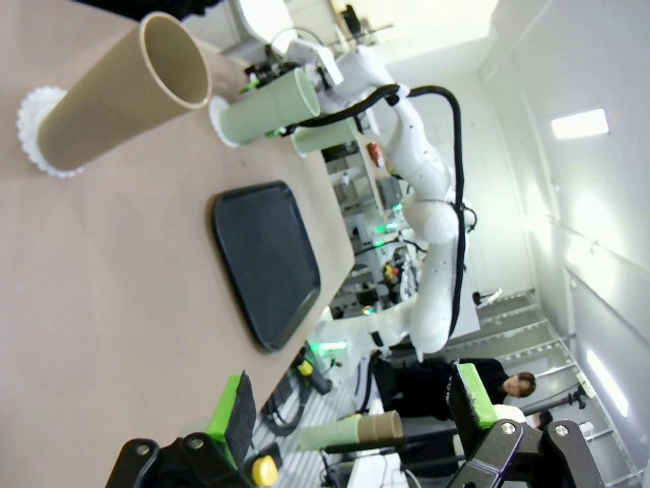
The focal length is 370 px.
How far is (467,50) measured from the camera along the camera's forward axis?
364.6 centimetres

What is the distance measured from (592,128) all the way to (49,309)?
137.44 inches

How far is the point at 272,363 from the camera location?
1.864 ft

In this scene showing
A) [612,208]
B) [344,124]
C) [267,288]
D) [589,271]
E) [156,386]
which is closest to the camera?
[156,386]

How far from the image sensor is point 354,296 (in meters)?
2.754

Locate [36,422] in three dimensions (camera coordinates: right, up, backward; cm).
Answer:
(-22.3, -13.3, -19.8)

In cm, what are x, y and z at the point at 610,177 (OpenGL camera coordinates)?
(245.5, 62.2, -245.7)

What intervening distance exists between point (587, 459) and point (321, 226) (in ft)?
3.036

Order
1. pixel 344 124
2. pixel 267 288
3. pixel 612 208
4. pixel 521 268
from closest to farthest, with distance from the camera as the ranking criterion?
pixel 267 288, pixel 344 124, pixel 612 208, pixel 521 268

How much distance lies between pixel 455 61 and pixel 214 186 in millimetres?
4377

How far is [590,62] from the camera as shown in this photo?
6.982 feet

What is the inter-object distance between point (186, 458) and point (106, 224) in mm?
315

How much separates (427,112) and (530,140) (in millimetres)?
1390

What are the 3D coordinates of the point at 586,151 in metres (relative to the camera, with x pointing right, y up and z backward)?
(2.412, 0.903, -2.727)

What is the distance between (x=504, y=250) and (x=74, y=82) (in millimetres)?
5083

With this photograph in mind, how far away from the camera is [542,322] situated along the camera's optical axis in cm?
454.9

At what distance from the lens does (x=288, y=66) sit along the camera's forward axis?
2.142ft

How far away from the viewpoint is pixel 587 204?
2987 mm

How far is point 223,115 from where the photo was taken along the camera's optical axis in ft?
1.994

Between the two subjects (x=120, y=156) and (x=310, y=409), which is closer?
(x=120, y=156)

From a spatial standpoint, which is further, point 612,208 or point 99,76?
point 612,208

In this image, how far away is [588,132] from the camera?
8.265 ft

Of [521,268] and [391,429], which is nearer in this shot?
[391,429]
